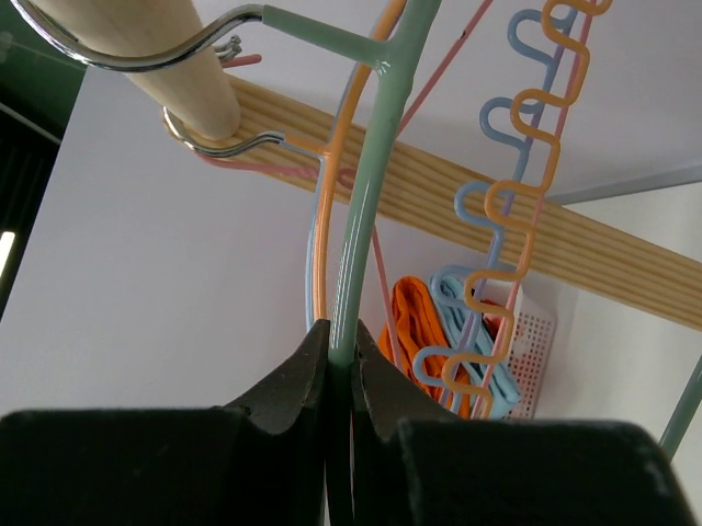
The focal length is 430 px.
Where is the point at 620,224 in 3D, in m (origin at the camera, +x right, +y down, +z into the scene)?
(0.421, -0.066, 0.664)

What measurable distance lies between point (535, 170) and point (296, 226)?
0.462 meters

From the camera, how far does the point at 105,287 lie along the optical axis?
2.658 ft

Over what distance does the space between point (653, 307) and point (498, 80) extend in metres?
0.338

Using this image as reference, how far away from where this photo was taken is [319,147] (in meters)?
0.223

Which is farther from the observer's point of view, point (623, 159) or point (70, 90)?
point (70, 90)

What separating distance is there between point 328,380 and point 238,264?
792mm

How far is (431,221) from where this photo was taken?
10.77 inches

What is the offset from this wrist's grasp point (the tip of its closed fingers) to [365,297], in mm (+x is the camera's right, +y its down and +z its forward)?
(35, 45, 765)

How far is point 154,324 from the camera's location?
2.723ft

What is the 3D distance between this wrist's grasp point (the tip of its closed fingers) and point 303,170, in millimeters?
120

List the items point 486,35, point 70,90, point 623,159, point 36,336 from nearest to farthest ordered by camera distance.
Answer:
point 486,35 → point 623,159 → point 36,336 → point 70,90

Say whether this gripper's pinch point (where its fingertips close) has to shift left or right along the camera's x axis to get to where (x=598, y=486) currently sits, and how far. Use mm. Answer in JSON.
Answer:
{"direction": "right", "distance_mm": 21}

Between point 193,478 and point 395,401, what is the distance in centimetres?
5.4

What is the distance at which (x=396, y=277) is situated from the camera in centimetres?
92.8

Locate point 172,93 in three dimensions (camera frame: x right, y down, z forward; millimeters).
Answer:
(-66, -64, 157)

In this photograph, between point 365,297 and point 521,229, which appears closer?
point 521,229

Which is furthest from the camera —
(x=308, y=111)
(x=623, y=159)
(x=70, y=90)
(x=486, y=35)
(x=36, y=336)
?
(x=70, y=90)

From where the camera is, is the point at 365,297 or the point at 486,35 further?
the point at 365,297

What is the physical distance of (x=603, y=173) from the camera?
68.8 centimetres

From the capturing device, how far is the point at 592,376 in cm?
63.0

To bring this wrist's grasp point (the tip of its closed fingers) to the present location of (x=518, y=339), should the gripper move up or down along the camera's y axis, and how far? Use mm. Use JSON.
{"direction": "down", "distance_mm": 96}

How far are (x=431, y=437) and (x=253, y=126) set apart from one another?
23.4 cm

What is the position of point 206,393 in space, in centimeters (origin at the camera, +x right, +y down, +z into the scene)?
(-28.8, 25.5, 85.6)

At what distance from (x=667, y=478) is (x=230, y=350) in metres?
0.884

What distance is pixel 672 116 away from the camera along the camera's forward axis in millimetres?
492

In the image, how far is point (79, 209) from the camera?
2.610 feet
